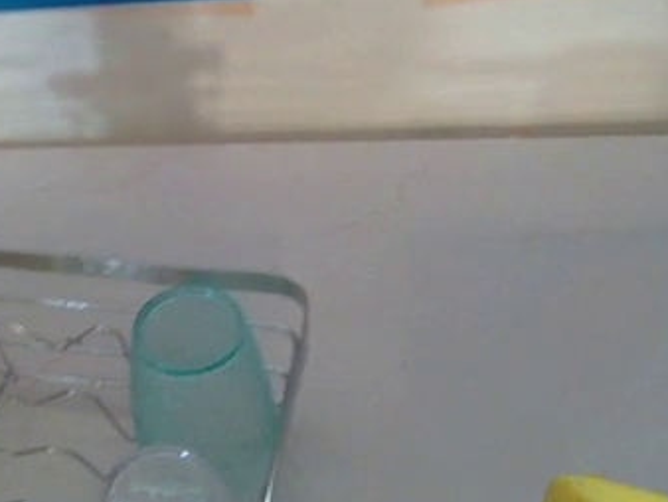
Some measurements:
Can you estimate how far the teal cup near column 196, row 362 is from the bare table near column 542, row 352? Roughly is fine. 25 centimetres
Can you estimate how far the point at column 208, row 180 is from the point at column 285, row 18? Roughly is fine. 15 centimetres
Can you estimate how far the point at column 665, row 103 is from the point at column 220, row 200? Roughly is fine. 38 centimetres
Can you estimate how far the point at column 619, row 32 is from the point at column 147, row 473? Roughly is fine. 51 centimetres
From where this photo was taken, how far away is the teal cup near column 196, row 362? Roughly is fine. 34 centimetres
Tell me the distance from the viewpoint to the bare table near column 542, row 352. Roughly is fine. 50 centimetres
